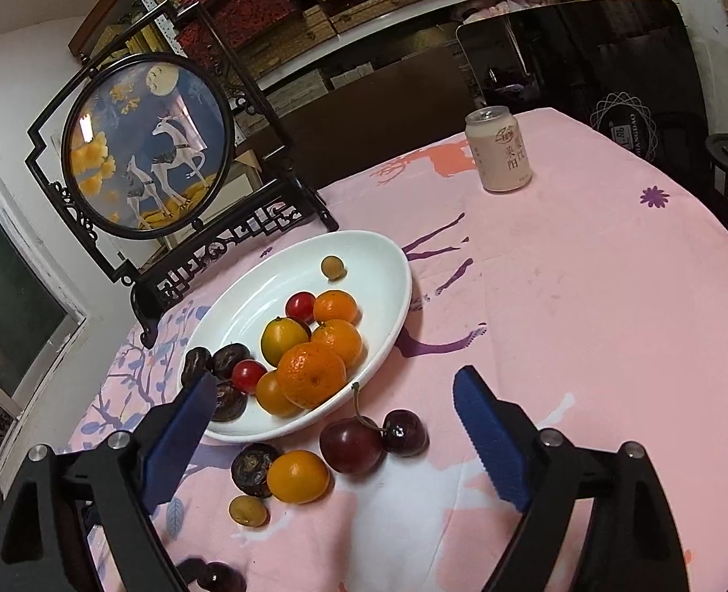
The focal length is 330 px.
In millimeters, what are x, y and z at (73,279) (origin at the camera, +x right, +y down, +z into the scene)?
(-1201, -55, 978)

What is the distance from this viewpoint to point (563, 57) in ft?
4.748

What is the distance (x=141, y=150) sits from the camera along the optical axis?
0.390m

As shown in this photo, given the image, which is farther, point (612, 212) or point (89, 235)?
point (89, 235)

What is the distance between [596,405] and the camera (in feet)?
0.484

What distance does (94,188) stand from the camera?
383 mm

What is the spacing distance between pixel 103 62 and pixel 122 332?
3.899 feet

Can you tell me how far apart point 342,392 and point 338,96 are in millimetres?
1080

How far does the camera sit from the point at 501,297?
24.2 centimetres

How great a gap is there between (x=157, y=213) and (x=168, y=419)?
494 mm

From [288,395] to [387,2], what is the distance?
114.8 cm

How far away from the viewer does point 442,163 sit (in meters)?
0.473

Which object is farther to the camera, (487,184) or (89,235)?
(89,235)

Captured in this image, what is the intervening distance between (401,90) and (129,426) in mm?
1135

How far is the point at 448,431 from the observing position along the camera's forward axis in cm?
18.8

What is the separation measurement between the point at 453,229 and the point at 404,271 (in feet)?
0.334

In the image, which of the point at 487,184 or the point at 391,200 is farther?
the point at 391,200

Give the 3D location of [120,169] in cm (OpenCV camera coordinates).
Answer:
(-38.2, -19.9, 38.9)

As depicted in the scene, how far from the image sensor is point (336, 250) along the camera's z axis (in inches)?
14.55

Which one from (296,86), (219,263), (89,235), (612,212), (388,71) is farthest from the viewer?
(296,86)

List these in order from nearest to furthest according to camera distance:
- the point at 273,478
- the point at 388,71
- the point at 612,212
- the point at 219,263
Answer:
1. the point at 273,478
2. the point at 612,212
3. the point at 219,263
4. the point at 388,71

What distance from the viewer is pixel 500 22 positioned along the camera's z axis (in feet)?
2.149

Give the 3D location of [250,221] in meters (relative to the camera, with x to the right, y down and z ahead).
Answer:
(-0.186, -0.122, 0.510)
